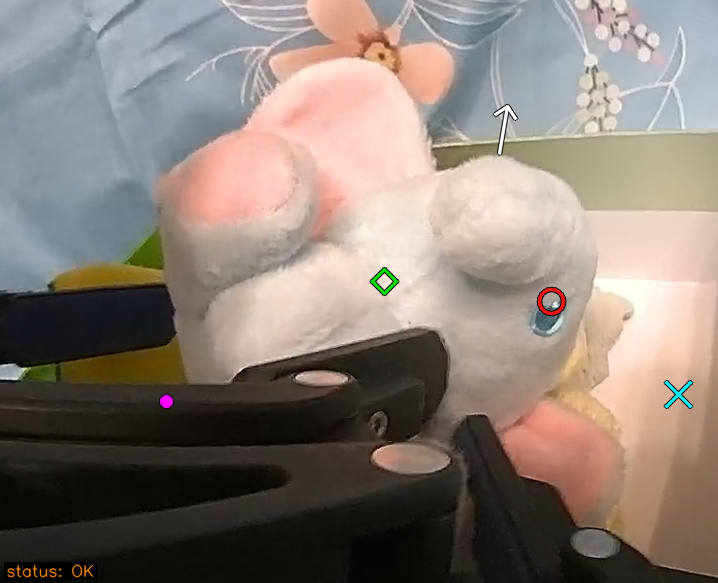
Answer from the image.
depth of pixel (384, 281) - 11.2 cm.
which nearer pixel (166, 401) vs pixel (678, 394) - Pixel (166, 401).
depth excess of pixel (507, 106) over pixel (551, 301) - 15.6 cm.
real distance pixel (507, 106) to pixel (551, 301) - 18.4 cm.
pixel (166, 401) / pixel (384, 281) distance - 5.4 cm.
